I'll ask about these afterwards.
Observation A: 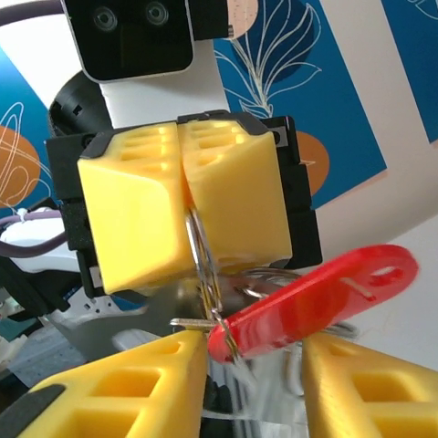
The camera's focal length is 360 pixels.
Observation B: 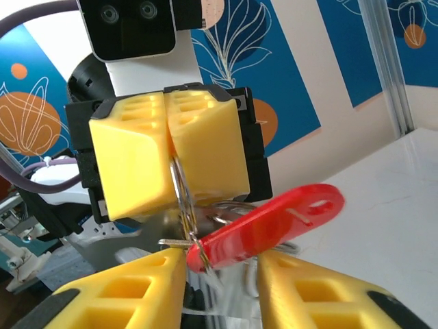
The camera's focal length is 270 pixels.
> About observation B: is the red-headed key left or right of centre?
Right
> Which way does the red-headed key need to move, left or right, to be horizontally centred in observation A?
Left
